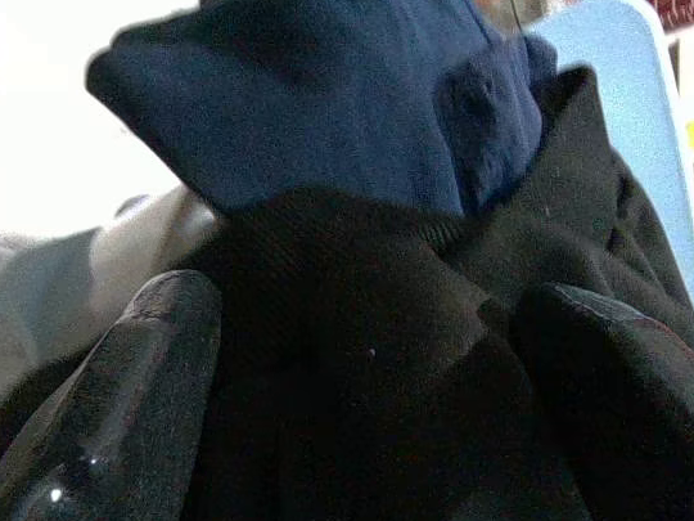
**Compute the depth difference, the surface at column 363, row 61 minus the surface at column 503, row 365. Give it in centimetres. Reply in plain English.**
Along the viewing axis, the surface at column 363, row 61 lies beyond the surface at column 503, row 365 by 6.4cm.

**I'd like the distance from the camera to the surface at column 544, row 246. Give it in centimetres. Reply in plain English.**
From where the picture was taken, the surface at column 544, row 246 is about 12.5cm away.

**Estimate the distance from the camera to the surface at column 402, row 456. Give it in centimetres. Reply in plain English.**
The distance from the camera to the surface at column 402, row 456 comes out to 8.0cm.

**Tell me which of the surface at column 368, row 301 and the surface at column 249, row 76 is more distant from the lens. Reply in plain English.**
As for the surface at column 368, row 301 and the surface at column 249, row 76, the farther away is the surface at column 249, row 76.

